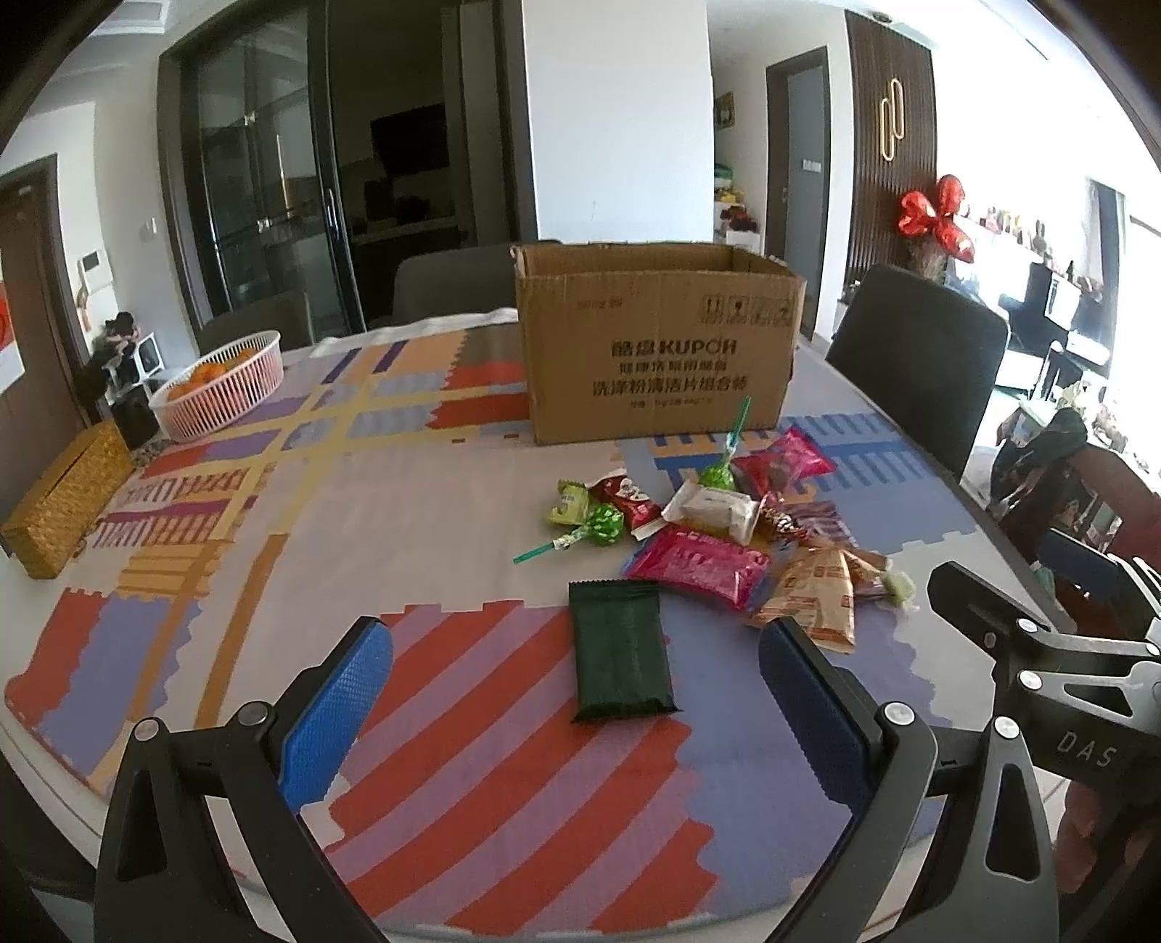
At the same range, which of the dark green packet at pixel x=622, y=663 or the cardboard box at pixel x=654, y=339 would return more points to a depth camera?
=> the cardboard box
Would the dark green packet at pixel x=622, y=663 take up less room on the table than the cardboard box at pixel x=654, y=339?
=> yes
